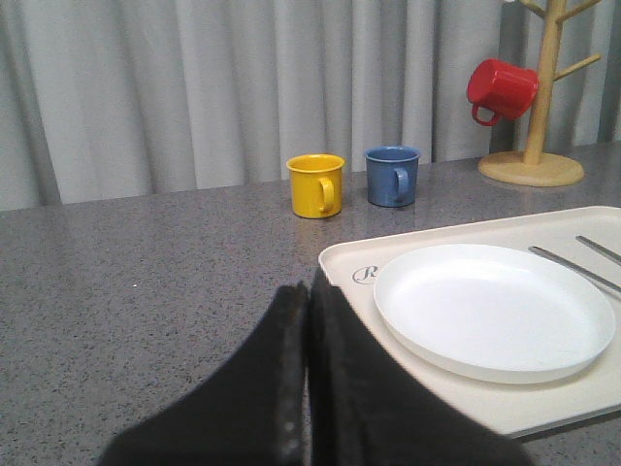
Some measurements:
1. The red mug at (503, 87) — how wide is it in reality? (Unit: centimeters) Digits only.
9.6
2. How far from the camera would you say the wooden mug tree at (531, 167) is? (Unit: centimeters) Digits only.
75.7
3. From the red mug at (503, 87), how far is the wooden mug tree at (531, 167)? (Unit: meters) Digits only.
0.151
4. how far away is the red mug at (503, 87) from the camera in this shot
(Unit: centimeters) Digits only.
68.0
